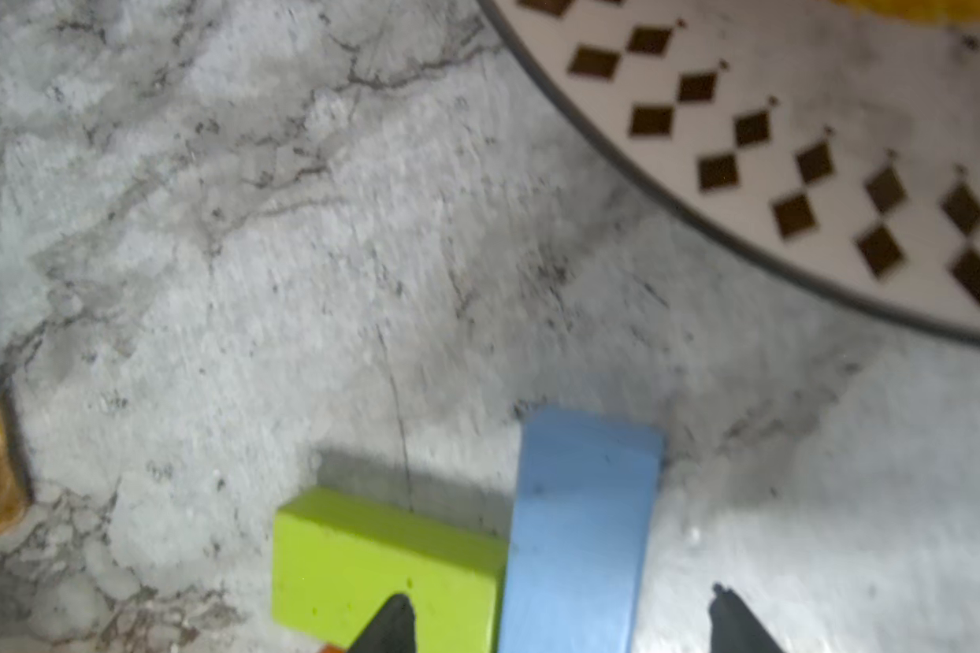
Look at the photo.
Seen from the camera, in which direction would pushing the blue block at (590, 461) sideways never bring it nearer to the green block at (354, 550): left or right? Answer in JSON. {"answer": "right"}
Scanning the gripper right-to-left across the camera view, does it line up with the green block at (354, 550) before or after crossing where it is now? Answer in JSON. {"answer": "after"}
